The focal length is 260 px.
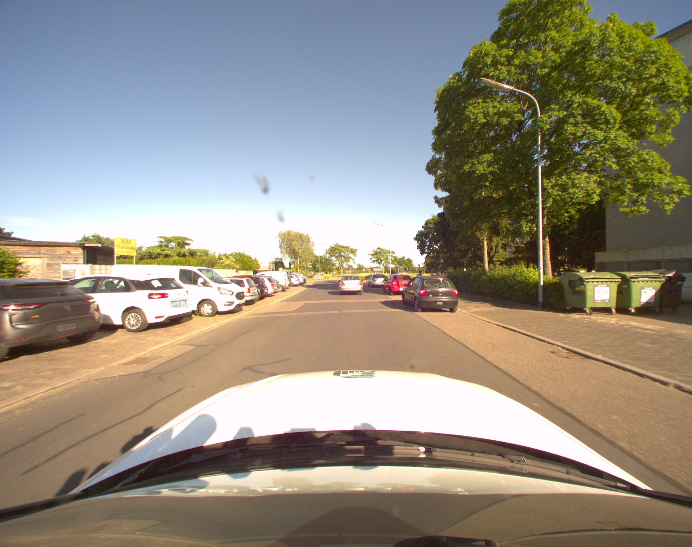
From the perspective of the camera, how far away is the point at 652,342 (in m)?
5.49

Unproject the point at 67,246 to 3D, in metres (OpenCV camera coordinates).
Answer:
(-13.14, -1.15, 12.01)

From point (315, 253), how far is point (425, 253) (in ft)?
91.8

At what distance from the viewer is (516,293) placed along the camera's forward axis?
11928mm

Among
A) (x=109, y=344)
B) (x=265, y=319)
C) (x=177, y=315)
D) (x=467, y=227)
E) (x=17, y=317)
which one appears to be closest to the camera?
(x=17, y=317)

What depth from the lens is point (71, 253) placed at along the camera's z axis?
1212cm

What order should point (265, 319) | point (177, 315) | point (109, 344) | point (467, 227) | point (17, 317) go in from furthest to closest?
point (467, 227), point (265, 319), point (177, 315), point (109, 344), point (17, 317)

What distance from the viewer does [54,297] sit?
5412mm

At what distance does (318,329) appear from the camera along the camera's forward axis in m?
7.41

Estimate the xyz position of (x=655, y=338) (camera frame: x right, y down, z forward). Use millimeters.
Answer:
(6774, 1445, 5756)

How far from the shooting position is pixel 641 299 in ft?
27.9

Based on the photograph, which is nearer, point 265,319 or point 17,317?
point 17,317

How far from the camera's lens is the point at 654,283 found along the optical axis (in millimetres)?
8556

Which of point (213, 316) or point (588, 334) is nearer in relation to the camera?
point (588, 334)

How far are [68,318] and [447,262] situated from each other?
39.0 m

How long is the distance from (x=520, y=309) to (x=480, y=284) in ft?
17.5

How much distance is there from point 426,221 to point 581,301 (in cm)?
4683

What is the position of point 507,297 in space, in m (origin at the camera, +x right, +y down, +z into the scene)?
(7.83, 1.24, 12.91)

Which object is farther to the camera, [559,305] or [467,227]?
[467,227]

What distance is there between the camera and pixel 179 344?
6411 millimetres

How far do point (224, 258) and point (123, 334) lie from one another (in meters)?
22.9

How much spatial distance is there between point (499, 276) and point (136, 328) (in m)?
15.2

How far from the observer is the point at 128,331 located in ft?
24.0
